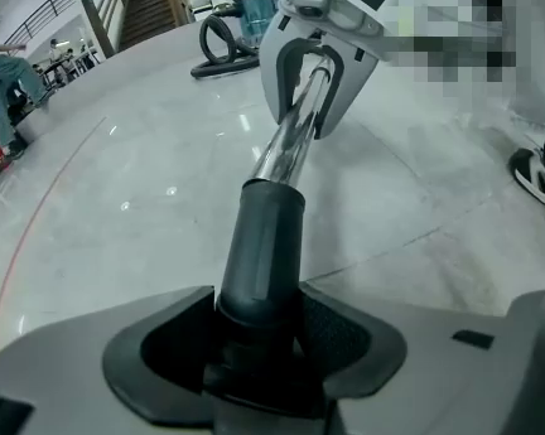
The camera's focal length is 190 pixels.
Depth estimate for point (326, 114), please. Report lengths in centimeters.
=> 18 centimeters
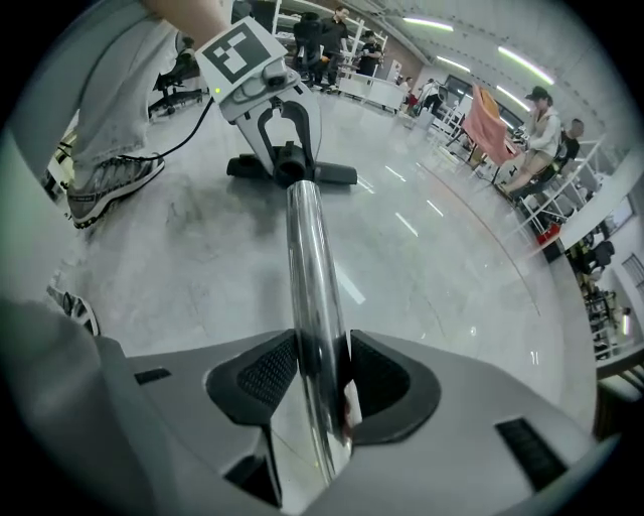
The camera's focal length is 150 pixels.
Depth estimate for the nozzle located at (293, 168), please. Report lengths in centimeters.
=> 19 centimeters
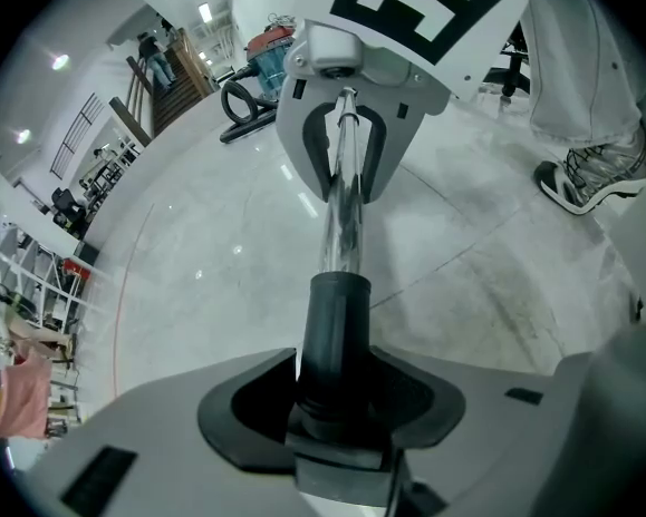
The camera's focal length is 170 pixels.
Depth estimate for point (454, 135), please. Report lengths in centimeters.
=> 27 centimeters
